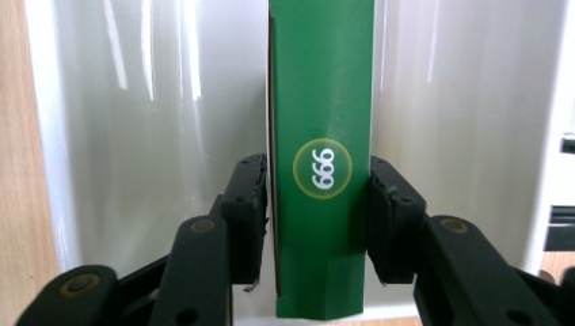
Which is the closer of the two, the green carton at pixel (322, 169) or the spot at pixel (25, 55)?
the green carton at pixel (322, 169)

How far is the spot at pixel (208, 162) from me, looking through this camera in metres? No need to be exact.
0.22 m

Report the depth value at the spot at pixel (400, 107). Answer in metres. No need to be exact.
0.23 m

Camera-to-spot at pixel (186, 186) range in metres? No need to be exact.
0.22 m

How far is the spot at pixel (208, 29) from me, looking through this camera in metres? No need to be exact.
0.20 m

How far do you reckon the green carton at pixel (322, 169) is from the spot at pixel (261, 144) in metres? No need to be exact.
0.14 m

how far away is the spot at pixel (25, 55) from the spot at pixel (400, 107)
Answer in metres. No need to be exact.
0.26 m

